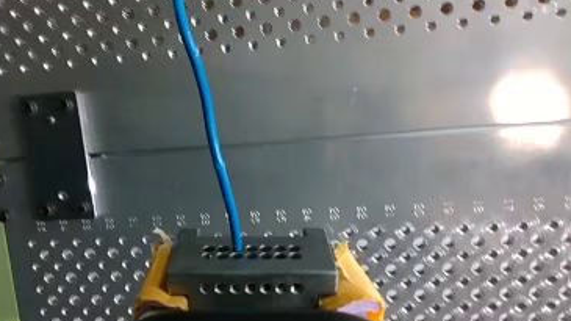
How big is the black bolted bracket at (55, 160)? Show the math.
Physical size ≈ 9.8 cm
Endpoints: (43, 94), (66, 217)
Size in the image = √((66 − 43)² + (217 − 94)²) = 125 px
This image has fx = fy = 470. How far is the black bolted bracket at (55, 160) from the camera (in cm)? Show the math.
Distance = focal length × physical size / size in the image = 470 × 9.8 / 125 = 36.8 cm
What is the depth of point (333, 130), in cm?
34.1
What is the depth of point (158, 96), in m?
0.355
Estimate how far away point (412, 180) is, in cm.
33.9
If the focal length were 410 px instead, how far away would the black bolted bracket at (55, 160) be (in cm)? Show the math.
Distance = focal length × physical size / size in the image = 410 × 9.8 / 125 = 32.1 cm
